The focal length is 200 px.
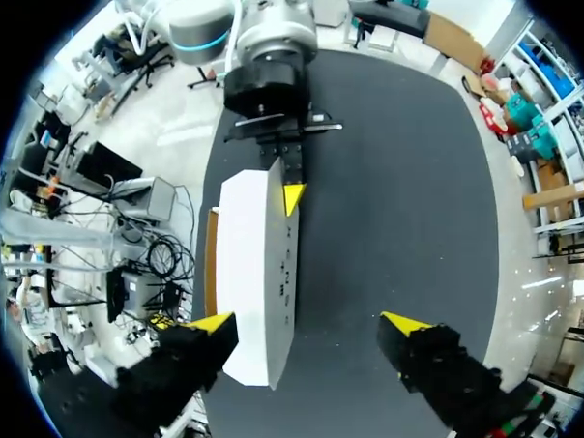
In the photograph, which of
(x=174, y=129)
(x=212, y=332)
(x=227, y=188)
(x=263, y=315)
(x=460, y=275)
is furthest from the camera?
(x=174, y=129)

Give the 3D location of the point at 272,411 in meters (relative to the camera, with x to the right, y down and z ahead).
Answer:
(-0.051, 0.383, 0.268)

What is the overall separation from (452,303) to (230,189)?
0.439 m

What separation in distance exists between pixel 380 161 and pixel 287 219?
0.244m

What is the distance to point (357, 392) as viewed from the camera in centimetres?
26.7

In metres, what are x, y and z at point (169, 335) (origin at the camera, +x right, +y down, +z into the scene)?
(-0.052, 0.046, 0.062)

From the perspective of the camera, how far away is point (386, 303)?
304mm

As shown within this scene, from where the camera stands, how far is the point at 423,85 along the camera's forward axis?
0.409 meters

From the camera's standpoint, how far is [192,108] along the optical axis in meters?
1.406

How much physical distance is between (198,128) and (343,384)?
1684 mm

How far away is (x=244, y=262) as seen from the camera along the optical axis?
0.157m

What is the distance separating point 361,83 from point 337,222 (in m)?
0.375

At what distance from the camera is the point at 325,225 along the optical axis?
0.341 metres

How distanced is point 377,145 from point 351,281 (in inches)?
10.76

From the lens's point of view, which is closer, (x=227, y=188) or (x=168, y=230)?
(x=227, y=188)

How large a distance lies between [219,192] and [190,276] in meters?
0.836

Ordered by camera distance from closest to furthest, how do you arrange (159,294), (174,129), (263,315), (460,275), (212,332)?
(212,332), (263,315), (460,275), (159,294), (174,129)

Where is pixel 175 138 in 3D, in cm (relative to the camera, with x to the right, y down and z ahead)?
(-93.9, -66.1, 134.5)

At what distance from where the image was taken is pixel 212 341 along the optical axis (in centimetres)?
7.3

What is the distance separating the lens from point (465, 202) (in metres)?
0.331

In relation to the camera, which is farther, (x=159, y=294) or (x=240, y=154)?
(x=159, y=294)

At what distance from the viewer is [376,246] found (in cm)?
32.7

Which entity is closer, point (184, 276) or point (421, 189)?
point (421, 189)
